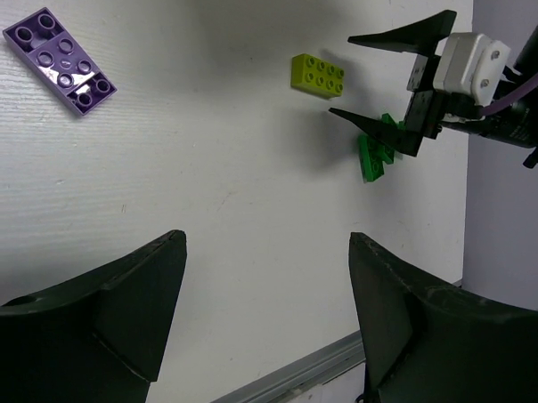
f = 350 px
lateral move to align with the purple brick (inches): 6 left
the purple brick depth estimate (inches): 9
